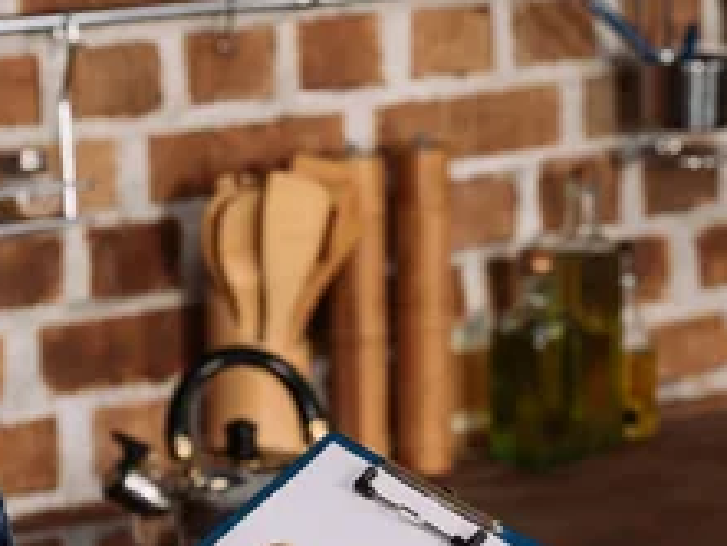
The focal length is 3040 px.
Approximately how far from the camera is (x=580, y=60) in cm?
359

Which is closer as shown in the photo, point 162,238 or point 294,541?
point 294,541

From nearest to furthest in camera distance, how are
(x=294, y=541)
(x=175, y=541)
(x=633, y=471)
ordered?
1. (x=294, y=541)
2. (x=175, y=541)
3. (x=633, y=471)

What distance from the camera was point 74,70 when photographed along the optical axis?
10.6 ft

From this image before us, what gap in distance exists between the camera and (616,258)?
3.48 metres

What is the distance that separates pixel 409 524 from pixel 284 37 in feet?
4.91

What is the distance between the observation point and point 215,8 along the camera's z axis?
3279 mm

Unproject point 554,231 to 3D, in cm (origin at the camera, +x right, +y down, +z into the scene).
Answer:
(23, -5, 360)

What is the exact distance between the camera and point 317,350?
3.40 metres

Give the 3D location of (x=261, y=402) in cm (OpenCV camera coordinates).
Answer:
(-11, 14, 318)

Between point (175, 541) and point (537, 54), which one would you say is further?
point (537, 54)

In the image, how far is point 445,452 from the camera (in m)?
3.39

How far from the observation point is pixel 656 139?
3.62m

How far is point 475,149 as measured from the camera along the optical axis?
3522 millimetres

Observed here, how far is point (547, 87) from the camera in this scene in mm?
3568

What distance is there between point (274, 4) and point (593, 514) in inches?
25.8

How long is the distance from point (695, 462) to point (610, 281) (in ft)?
0.75

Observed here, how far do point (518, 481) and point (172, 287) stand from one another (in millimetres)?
435

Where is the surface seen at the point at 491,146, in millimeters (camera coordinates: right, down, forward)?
(149, -147, 3534)

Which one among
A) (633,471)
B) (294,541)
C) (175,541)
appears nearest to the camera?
(294,541)

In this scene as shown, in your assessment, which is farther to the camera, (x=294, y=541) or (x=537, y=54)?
(x=537, y=54)

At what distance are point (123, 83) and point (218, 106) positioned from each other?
122 millimetres

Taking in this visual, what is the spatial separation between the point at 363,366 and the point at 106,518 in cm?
33
